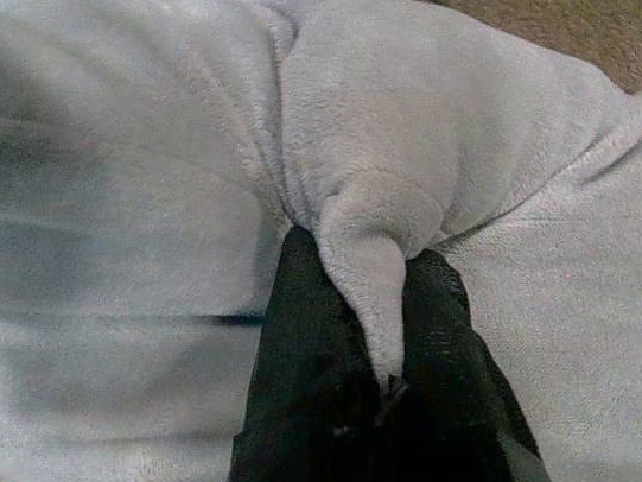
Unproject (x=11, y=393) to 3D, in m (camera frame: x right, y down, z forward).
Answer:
(-0.057, 0.028, 0.090)

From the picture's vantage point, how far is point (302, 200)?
0.077 m

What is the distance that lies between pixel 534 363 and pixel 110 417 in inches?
3.34

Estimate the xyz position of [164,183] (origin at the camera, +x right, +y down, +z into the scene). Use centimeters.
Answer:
(-2.4, -0.9, 7.3)

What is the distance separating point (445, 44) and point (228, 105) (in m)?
0.040

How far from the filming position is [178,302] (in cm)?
8.3

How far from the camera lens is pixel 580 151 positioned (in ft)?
0.327

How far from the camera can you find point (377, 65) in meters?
0.077

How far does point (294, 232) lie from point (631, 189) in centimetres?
7.3

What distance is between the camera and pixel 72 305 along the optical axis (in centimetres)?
8.2

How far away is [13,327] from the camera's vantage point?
0.084m

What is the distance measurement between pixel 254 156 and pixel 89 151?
2.6 cm

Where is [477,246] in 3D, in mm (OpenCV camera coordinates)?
(32, 1, 99)

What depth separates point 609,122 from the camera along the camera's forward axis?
10.0 centimetres

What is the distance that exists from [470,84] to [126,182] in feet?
0.199

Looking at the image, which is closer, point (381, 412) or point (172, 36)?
point (381, 412)

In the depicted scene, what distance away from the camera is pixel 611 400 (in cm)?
10.0

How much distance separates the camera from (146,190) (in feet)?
0.235

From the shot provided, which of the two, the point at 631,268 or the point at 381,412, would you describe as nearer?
the point at 381,412

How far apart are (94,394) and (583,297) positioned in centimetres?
9.9

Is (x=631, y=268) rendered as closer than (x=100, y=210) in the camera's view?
No
